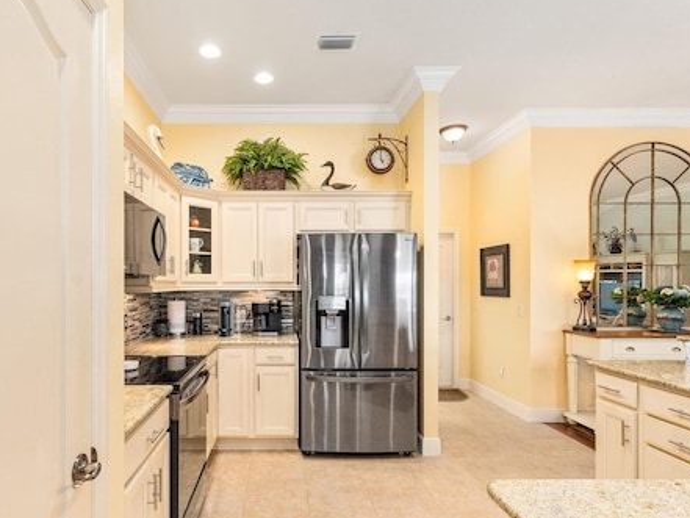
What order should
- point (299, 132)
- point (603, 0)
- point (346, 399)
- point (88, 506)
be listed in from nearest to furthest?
1. point (88, 506)
2. point (603, 0)
3. point (346, 399)
4. point (299, 132)

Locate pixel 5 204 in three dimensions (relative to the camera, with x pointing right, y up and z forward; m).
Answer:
(-0.58, 0.09, 0.76)

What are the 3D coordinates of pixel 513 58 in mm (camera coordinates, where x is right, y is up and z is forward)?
(1244, 1483, 3646)

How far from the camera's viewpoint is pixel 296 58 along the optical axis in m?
3.46

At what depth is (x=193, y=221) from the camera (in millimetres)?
3840

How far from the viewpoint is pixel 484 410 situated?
4981 mm

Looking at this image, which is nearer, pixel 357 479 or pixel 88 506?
pixel 88 506

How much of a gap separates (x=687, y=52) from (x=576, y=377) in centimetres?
277

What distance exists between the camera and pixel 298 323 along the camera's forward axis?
13.2 feet

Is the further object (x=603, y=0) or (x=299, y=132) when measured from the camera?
(x=299, y=132)

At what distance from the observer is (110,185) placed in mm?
1184

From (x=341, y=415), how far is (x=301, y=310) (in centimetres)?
89

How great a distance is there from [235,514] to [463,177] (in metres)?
4.69

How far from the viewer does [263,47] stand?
329 centimetres

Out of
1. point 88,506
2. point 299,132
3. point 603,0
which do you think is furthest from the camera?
point 299,132

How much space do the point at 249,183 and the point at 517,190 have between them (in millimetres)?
2753

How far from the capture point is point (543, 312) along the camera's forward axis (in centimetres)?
468

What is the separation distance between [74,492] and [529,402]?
4.50 meters

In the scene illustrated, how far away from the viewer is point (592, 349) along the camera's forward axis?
4245mm

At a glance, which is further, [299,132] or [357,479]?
[299,132]

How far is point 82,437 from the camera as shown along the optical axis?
3.27 ft

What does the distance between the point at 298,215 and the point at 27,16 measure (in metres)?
3.20

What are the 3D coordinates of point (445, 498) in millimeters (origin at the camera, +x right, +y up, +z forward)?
(631, -1533, 2911)
